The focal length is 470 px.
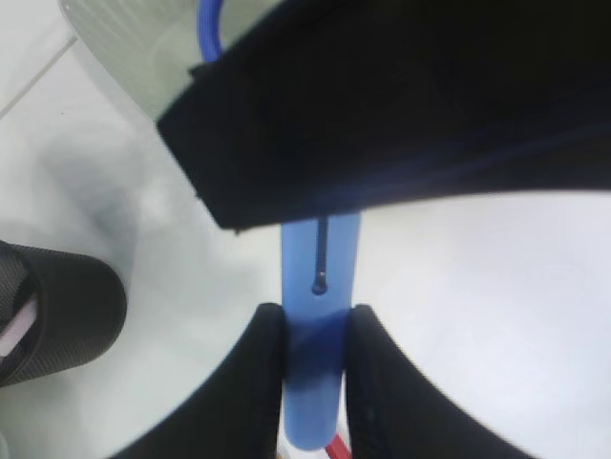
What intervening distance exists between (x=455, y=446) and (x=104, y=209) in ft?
1.109

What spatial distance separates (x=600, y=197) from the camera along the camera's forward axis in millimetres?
338

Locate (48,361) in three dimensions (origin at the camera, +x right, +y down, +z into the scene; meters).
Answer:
(-0.141, 0.081, 0.259)

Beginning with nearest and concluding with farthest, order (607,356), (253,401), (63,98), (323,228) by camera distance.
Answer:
(253,401), (323,228), (607,356), (63,98)

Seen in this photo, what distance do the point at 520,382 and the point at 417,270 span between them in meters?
0.099

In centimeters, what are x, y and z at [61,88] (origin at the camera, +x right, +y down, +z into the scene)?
(-19.2, -9.9, 37.2)

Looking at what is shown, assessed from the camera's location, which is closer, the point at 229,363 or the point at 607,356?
the point at 229,363

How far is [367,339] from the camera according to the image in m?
0.097

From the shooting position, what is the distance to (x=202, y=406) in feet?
0.245

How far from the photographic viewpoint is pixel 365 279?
0.335 metres

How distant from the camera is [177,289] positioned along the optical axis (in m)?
0.341

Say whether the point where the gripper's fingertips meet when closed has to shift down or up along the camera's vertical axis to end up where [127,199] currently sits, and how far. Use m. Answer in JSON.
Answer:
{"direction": "up", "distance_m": 0.043}

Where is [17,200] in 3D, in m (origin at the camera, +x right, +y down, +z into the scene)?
(-0.218, -0.010, 0.358)

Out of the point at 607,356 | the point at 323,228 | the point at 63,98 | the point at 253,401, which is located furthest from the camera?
the point at 63,98

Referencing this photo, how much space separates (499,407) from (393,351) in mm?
271

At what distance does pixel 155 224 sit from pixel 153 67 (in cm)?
12.2

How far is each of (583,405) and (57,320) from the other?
0.330 meters

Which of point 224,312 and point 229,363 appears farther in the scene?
point 224,312

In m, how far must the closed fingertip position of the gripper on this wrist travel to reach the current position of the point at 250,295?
0.222

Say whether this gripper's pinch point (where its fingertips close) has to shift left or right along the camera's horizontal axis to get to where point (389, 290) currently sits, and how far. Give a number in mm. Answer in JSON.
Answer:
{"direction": "right", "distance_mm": 57}

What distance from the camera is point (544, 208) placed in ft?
1.107

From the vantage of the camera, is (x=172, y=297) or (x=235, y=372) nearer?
(x=235, y=372)

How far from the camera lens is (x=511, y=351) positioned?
0.322 meters

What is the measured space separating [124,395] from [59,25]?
29.2 centimetres

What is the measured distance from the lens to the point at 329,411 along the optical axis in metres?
0.123

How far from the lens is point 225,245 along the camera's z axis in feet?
1.129

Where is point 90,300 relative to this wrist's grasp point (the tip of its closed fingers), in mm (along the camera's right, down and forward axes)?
(-134, 21, 168)
